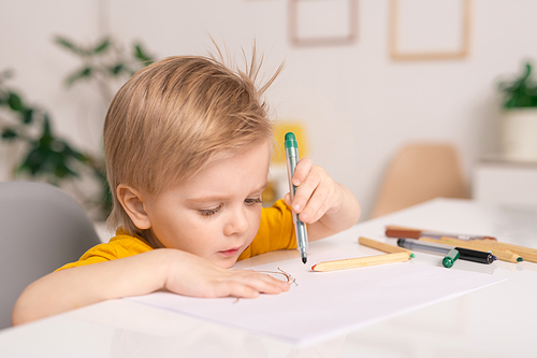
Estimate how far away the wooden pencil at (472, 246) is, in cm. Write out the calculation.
Opposite edges: (422, 237), (523, 260)
True size across the line of sight ≈ 15.0 cm
Apparent size = √((523 − 422)² + (260 − 237)²) = 104 px
Focal length ≈ 480 px
Distance = focal length × true size / apparent size = 480 × 15.0 / 104 = 69.2 cm
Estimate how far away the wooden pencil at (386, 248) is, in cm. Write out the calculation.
Opposite edges: (358, 240), (414, 255)
True size across the line of sight ≈ 8.8 cm
Apparent size = √((414 − 358)² + (255 − 240)²) = 58 px
Distance = focal length × true size / apparent size = 480 × 8.8 / 58 = 72.8 cm
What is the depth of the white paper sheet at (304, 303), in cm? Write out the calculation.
Opposite edges: (131, 299), (501, 280)
True size across the line of sight ≈ 36.8 cm
Apparent size = √((501 − 131)² + (299 − 280)²) = 370 px
Distance = focal length × true size / apparent size = 480 × 36.8 / 370 = 47.7 cm
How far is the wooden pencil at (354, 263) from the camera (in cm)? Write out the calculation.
Opposite edges: (311, 268), (409, 256)
True size across the line of sight ≈ 12.6 cm
Apparent size = √((409 − 311)² + (268 − 256)²) = 99 px
Distance = focal length × true size / apparent size = 480 × 12.6 / 99 = 61.1 cm
